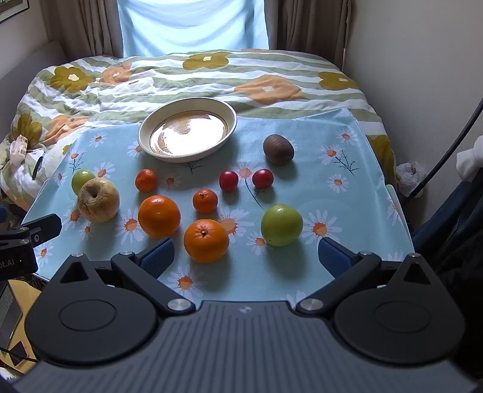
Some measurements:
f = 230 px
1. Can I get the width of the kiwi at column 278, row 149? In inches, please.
1.9 in.
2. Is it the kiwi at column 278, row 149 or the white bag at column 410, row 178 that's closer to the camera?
The kiwi.
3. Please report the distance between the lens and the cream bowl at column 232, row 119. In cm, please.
42.9 cm.
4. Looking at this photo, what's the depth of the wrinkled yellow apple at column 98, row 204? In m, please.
0.278 m.
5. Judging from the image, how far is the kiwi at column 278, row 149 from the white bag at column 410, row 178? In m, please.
0.677 m.
